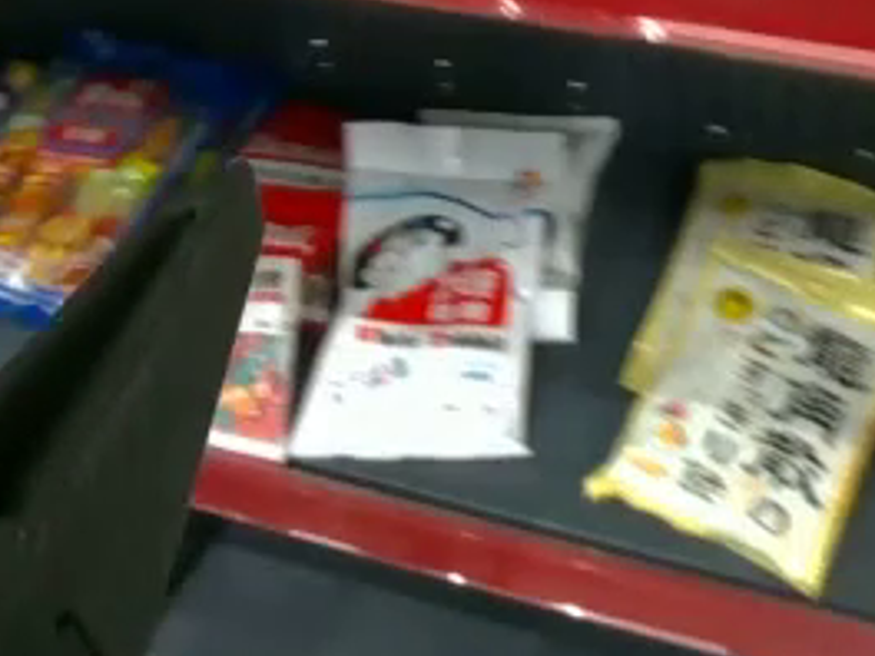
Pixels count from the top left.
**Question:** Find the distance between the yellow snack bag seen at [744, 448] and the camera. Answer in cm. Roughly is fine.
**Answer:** 59 cm

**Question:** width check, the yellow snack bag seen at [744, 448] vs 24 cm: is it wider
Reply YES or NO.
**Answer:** NO

